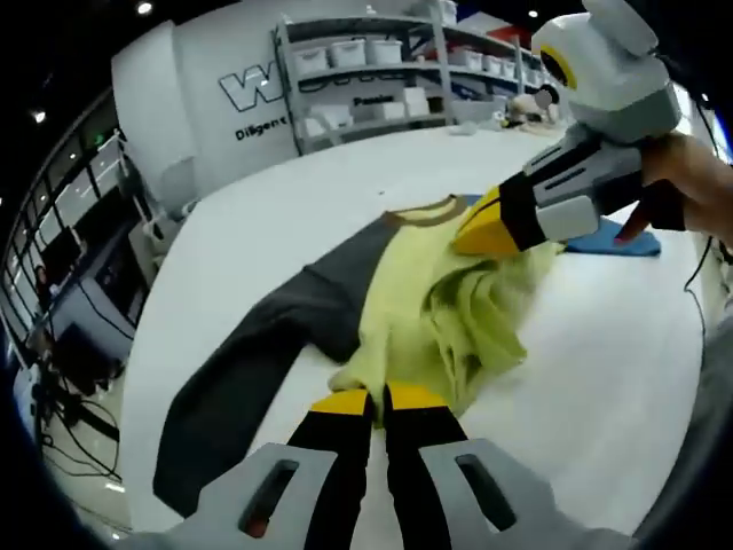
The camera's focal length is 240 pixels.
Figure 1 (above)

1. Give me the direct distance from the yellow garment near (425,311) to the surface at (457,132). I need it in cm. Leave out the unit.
97.1
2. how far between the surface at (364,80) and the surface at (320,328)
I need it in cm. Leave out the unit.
286.3
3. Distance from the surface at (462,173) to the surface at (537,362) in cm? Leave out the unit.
42.5
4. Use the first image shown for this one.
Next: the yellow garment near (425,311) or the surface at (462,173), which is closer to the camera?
yellow garment near (425,311)
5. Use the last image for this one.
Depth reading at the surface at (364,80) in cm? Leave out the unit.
205.4
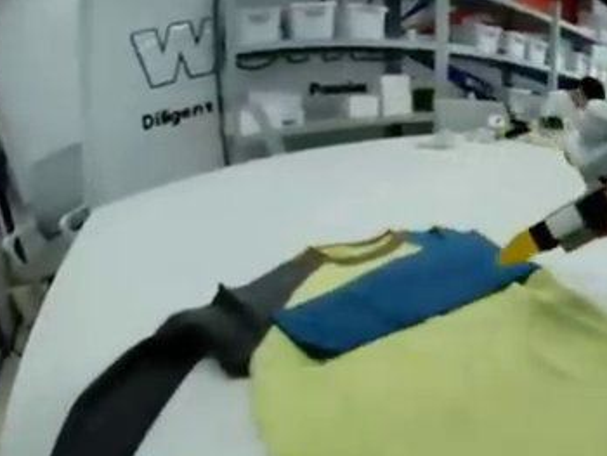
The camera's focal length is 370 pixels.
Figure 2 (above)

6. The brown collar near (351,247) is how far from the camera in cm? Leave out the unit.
48.5
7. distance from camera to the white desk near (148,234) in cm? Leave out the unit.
67.8
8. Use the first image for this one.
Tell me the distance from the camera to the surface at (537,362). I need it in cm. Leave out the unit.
15.0
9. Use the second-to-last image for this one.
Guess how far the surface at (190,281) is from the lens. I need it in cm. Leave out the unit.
31.3
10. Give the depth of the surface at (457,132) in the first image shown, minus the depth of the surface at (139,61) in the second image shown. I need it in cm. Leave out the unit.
-142.0
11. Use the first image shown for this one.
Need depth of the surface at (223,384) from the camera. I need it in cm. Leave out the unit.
17.3
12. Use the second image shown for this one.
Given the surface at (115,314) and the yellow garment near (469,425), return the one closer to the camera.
yellow garment near (469,425)
